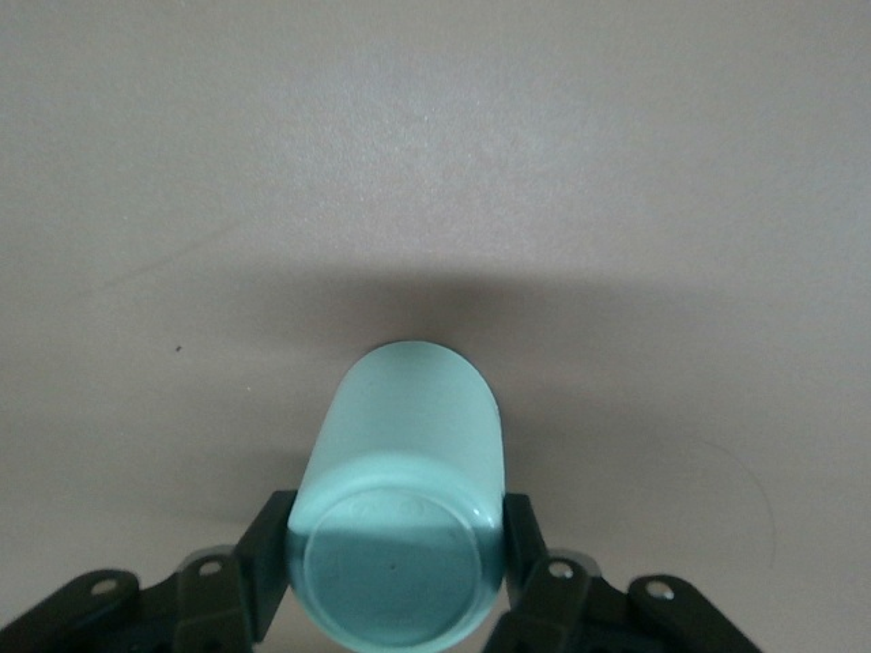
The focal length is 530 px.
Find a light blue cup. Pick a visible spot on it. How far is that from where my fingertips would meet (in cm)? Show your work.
Where the fingertips would meet: pixel (404, 520), depth ≈ 16.4 cm
Light blue cup: pixel (395, 524), depth ≈ 12.8 cm
Forward = object depth - fingertip depth = 12.8 - 16.4 = -3.6 cm
Right of the fingertips ≈ 0.0 cm
Down from the fingertips ≈ -1.2 cm
Straight-line distance = √(forward² + right² + down²) = √((-3.6)² + 0.0² + (-1.2)²) = 3.8 cm
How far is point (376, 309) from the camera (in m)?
0.20
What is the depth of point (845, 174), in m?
0.19
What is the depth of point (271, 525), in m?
0.13
